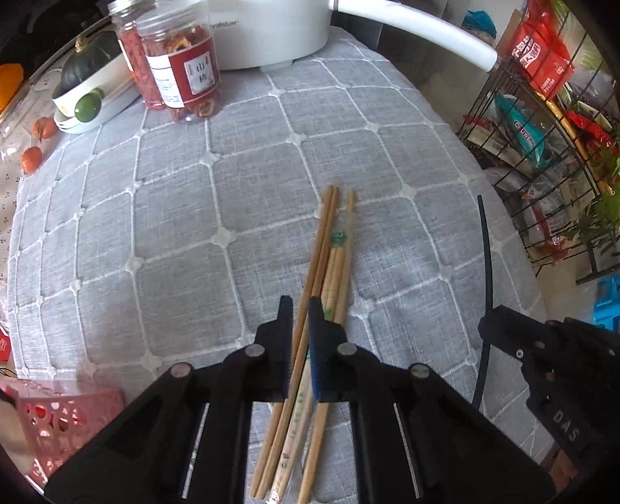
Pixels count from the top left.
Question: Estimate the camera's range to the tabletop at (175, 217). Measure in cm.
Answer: 15.3cm.

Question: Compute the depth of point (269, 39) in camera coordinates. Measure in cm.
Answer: 16.9cm.

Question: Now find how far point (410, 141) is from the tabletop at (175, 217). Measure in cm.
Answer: 21.2cm.

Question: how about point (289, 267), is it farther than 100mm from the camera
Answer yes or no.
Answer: Yes.

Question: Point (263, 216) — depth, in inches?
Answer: 6.3in.

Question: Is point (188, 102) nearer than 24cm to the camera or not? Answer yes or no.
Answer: Yes.

